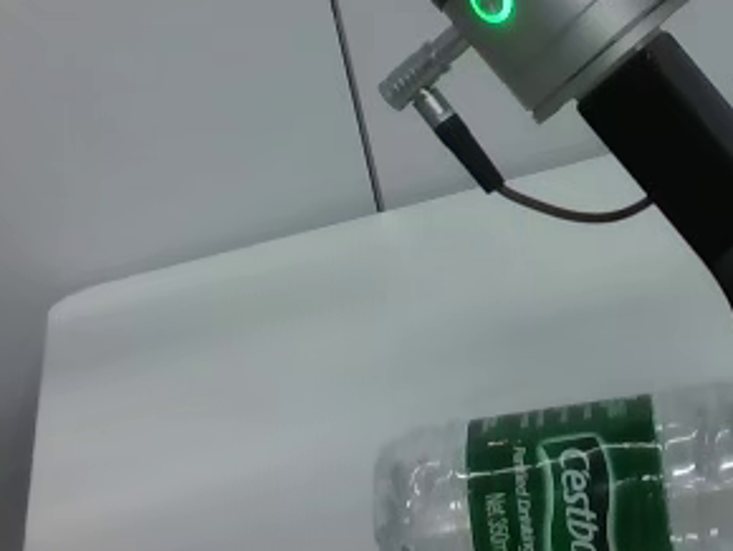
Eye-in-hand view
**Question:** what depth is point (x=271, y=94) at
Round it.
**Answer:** It's 86 centimeters away.

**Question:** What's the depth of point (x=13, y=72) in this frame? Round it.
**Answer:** Roughly 83 centimeters.

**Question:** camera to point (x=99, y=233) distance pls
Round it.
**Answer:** Point (x=99, y=233) sits about 86 centimeters away.

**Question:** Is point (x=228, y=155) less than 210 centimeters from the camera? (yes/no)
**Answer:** Yes.

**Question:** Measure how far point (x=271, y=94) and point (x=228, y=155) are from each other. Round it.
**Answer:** Roughly 4 centimeters in a straight line.

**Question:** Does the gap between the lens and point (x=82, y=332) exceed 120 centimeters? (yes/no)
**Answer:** No.

